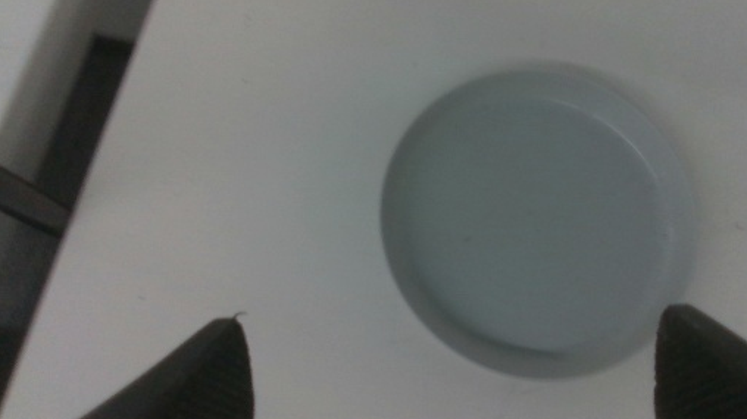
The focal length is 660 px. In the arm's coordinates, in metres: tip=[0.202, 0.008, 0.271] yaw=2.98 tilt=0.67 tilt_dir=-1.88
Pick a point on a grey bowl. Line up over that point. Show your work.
Grey bowl: pixel (538, 219)
Spot straight below the gripper: (398, 373)
Gap right in the image ~ 0.086 m
Gap up in the image ~ 0.084 m
Image right, in the arm's axes = (cos(yaw), sin(yaw)) = (cos(2.98), sin(2.98)) = (-0.987, 0.161)
Image up, in the arm's axes = (-sin(yaw), cos(yaw)) = (-0.161, -0.987)
Move = gap right * image right + gap up * image up = 0.086 * (-0.987, 0.161) + 0.084 * (-0.161, -0.987) = (-0.098, -0.069) m
Goal = tip + move = (0.202, 0.008) + (-0.098, -0.069) = (0.104, -0.061) m
Length of the move = sqrt((-0.098)**2 + (-0.069)**2) = 0.120 m
Lined up before the move (within 0.02 m)? 0.120 >= 0.02, so no
